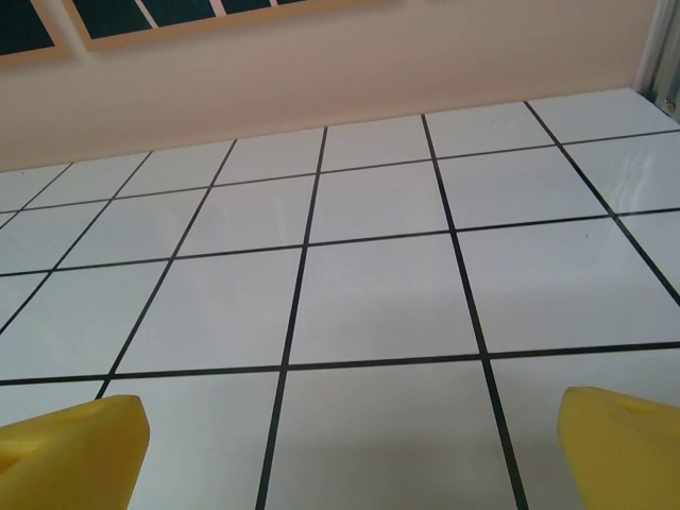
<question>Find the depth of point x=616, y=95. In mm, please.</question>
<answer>392 millimeters</answer>
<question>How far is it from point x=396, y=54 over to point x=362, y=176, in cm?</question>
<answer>16.8 centimeters</answer>
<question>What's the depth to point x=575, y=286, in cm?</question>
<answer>22.6 centimeters</answer>
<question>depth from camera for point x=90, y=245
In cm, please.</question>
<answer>33.9 centimeters</answer>
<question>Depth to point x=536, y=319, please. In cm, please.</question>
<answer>21.4 centimeters</answer>
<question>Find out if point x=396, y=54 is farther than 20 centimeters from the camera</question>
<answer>Yes</answer>
